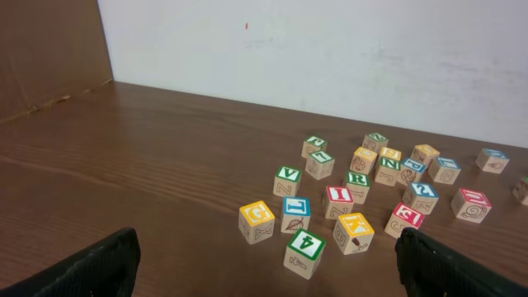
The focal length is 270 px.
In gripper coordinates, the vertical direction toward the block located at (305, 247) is down.
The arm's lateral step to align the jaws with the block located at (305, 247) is 3.9 cm right.
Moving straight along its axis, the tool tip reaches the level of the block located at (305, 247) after 12.0 cm.
